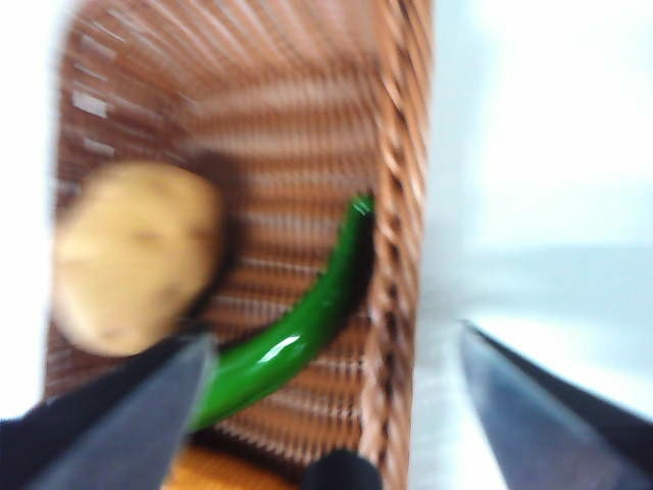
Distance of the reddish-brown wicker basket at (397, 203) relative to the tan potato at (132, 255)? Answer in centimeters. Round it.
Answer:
11
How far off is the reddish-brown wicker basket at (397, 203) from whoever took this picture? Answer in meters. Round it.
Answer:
0.14
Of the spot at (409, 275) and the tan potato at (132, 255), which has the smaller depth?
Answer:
spot at (409, 275)
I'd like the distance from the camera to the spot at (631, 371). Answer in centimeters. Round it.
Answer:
16
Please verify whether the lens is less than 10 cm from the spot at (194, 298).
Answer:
no
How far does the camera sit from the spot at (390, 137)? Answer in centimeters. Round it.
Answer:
14
